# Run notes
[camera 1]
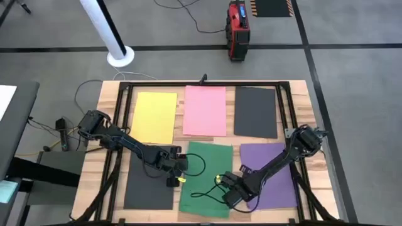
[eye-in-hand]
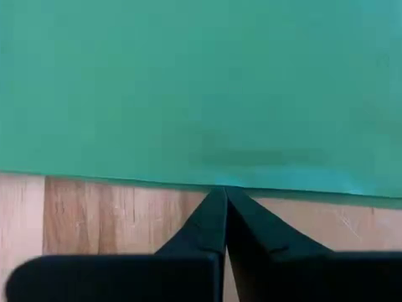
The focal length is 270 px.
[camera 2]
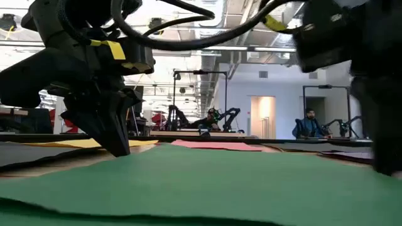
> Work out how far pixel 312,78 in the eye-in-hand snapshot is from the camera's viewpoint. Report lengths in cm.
11.1 centimeters
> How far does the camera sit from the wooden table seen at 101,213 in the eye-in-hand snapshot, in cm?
10.4 centimeters
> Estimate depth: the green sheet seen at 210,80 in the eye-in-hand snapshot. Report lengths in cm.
11.0 centimeters
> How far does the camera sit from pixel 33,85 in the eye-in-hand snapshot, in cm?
10.9 centimeters
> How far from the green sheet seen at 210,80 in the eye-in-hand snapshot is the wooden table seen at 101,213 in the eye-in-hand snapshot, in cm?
6.8 centimeters
